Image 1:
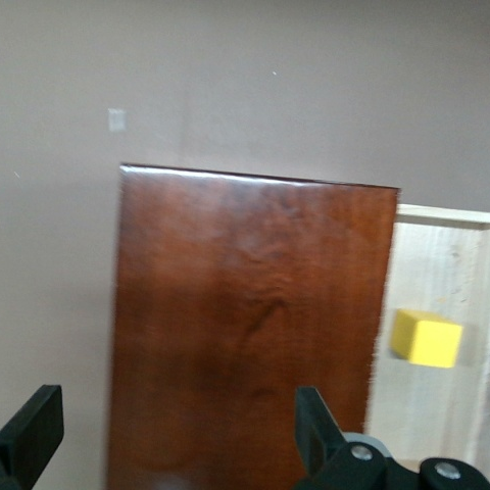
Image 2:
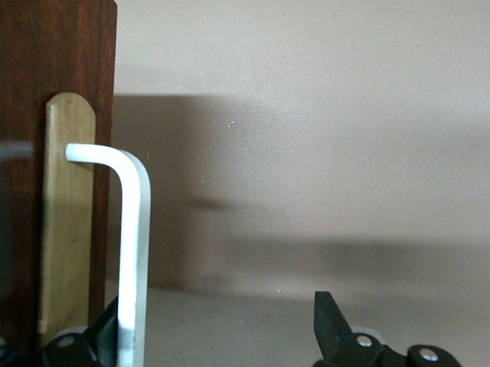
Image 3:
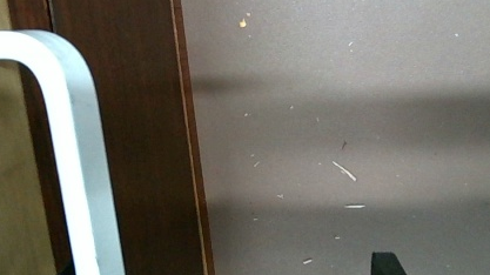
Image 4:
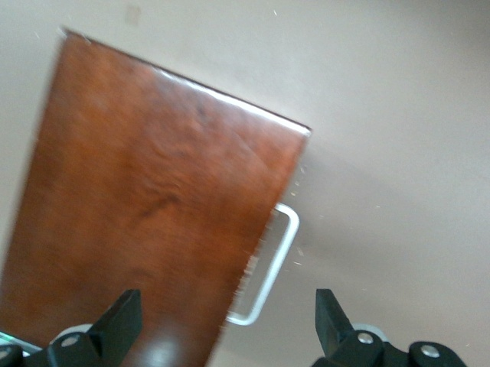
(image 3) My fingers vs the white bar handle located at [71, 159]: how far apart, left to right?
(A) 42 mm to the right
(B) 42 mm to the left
B
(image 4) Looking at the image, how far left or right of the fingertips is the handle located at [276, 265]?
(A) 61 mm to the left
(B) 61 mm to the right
B
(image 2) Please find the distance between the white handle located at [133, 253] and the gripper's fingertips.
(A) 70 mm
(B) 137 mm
A
